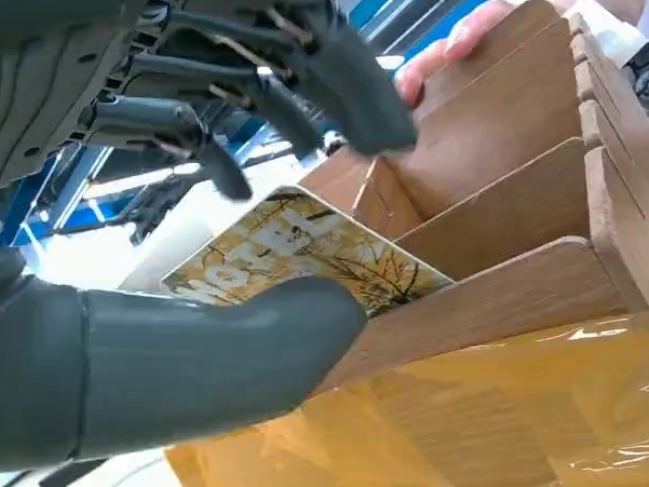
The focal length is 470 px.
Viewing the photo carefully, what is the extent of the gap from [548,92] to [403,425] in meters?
0.147

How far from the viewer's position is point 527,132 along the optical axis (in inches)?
8.07

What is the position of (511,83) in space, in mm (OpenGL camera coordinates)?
(79, 68, -203)

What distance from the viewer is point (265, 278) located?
0.383 ft

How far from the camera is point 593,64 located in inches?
6.03

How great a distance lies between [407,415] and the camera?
13.2 centimetres

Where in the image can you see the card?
(303, 254)

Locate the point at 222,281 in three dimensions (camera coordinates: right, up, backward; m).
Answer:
(-0.026, -0.010, -0.118)

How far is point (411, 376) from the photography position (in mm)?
127

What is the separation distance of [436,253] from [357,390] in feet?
0.163

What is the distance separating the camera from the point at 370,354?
0.133 meters

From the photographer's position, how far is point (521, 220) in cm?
13.6

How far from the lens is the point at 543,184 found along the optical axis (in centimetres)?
13.1
